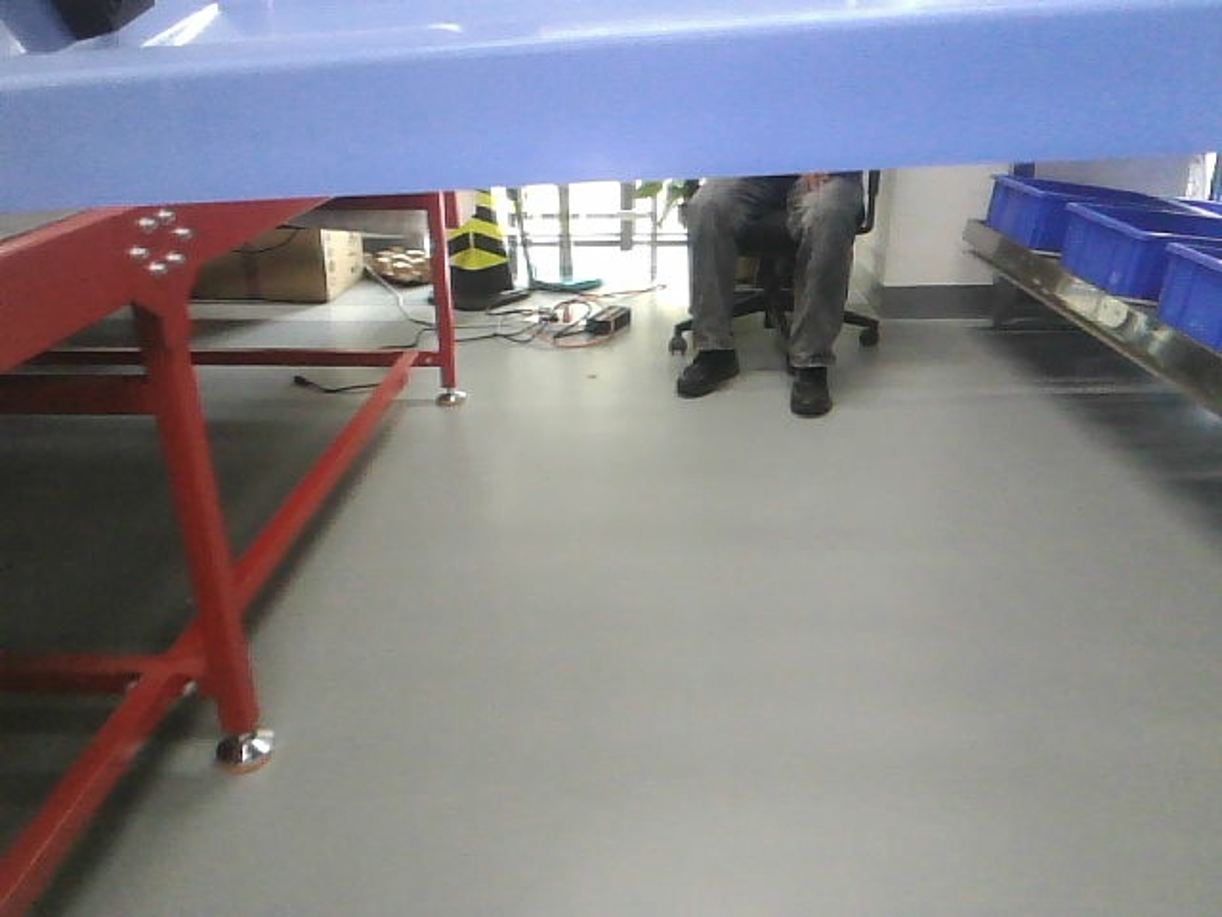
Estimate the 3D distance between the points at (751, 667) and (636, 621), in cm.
22.6
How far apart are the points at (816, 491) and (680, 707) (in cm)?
78.0
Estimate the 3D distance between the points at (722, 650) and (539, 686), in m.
0.312
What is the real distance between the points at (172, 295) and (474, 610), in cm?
80.0
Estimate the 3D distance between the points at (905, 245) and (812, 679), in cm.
198.9
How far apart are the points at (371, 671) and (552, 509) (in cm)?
60.1
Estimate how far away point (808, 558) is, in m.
1.806
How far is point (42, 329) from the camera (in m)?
0.874
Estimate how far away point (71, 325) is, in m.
0.915
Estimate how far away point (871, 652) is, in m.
1.543
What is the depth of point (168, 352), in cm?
113.0
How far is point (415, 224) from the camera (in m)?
2.428
